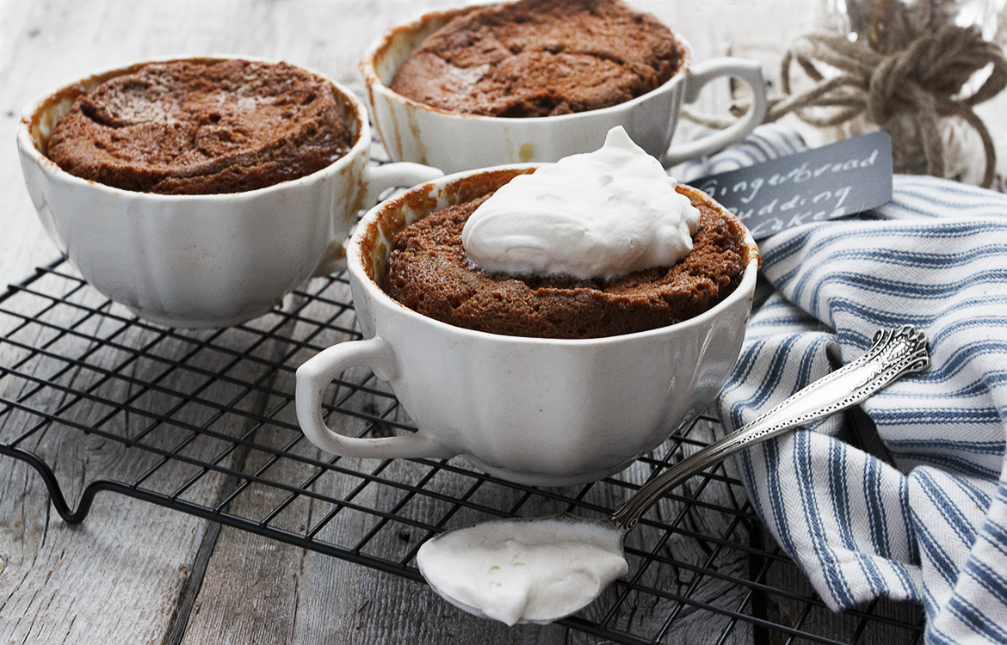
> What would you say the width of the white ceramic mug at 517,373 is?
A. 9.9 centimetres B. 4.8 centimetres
A
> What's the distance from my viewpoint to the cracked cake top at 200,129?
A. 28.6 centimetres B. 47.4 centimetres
B
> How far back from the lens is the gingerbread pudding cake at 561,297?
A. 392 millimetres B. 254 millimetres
A
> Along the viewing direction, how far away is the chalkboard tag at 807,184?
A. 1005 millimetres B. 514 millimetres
B
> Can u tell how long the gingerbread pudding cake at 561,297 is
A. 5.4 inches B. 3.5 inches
B
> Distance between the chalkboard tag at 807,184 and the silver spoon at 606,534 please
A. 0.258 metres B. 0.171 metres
B
